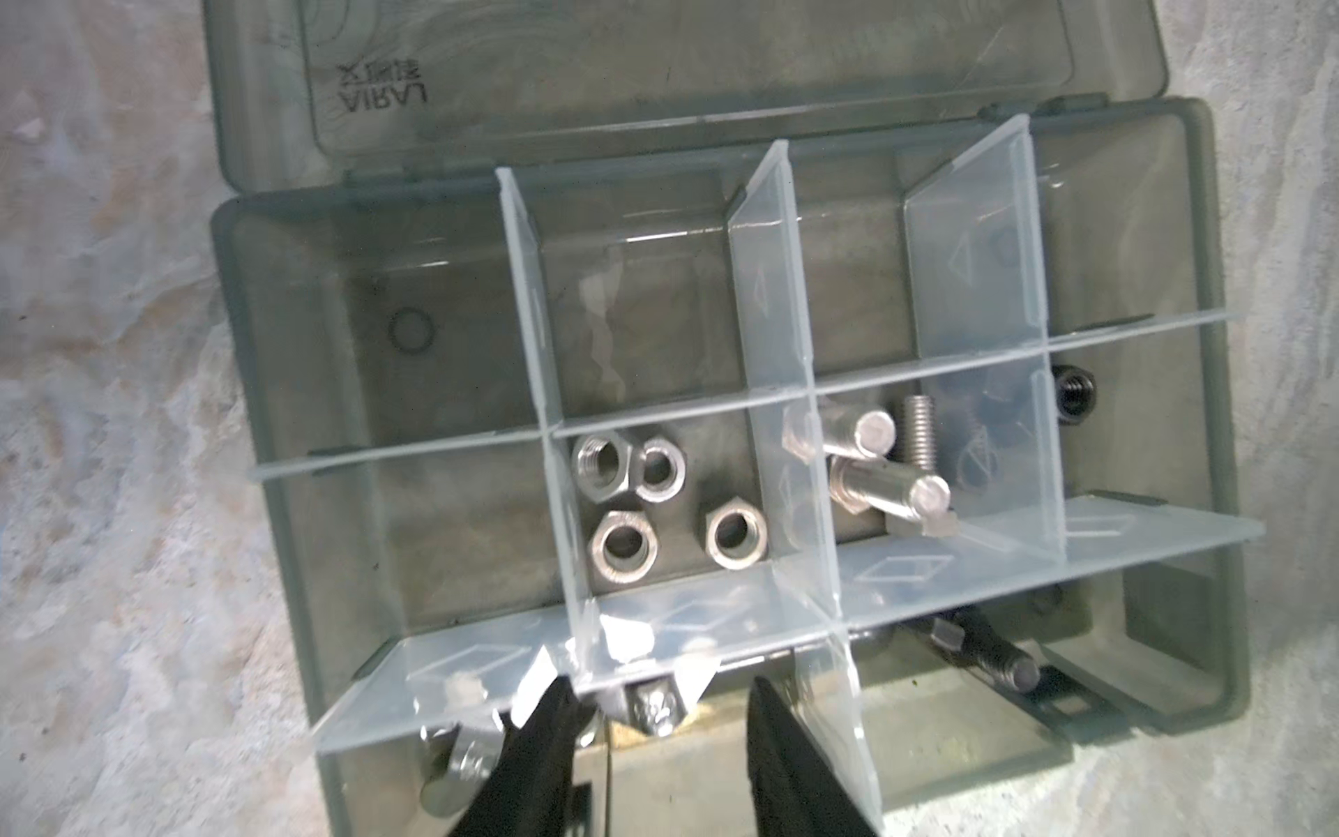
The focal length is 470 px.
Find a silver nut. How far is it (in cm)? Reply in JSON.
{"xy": [625, 545], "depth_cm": 18.2}
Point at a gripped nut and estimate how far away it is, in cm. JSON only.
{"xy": [662, 457], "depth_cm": 18.1}
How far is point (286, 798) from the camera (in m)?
0.173
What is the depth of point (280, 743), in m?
0.172
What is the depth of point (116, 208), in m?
0.158
